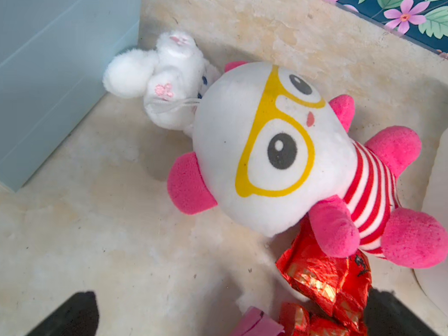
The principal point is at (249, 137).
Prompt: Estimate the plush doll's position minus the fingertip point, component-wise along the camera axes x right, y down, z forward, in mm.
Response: (29, -45, 85)

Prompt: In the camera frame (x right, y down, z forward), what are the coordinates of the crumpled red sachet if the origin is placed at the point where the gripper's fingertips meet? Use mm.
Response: (66, 44, 121)

